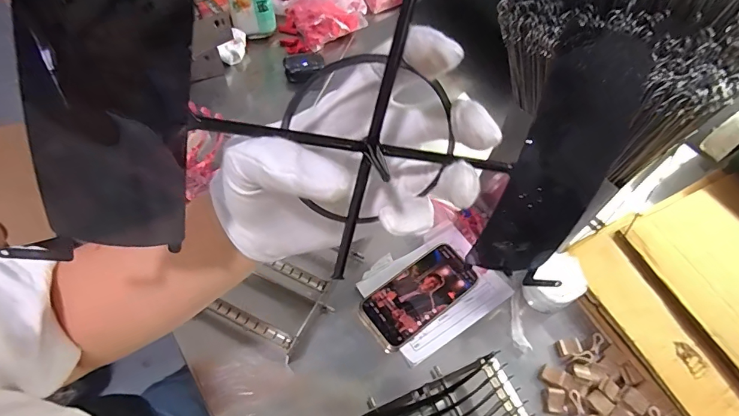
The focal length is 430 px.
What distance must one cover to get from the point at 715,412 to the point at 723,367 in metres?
0.060

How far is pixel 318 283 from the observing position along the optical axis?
1.677ft

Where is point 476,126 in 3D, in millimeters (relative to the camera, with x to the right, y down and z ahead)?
(47, -36, 187)

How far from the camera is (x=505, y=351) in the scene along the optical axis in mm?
547

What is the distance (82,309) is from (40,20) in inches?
21.05

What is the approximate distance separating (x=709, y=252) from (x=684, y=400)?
21.5cm

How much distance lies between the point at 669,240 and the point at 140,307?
658 mm

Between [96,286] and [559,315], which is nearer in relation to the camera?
[96,286]

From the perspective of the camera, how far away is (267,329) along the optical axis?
0.475 metres

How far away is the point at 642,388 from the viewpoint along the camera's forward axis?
20.41 inches

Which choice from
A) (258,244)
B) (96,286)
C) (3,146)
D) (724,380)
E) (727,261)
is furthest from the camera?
(3,146)

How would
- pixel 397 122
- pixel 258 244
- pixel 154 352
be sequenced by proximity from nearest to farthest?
pixel 397 122
pixel 258 244
pixel 154 352

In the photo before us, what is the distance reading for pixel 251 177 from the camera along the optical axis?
0.194 metres

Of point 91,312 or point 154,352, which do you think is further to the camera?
point 154,352

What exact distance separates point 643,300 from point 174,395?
23.91 inches

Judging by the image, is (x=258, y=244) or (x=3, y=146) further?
(x=3, y=146)

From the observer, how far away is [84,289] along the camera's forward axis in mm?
295

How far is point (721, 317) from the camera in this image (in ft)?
1.811

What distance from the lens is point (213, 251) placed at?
10.86 inches

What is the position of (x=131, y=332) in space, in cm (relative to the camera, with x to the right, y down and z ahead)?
(-17.8, 9.3, 31.9)

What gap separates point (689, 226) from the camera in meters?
0.611

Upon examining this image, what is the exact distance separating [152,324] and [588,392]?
0.488 meters

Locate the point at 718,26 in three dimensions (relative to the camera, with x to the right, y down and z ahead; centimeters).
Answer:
(28.0, -14.5, 34.3)
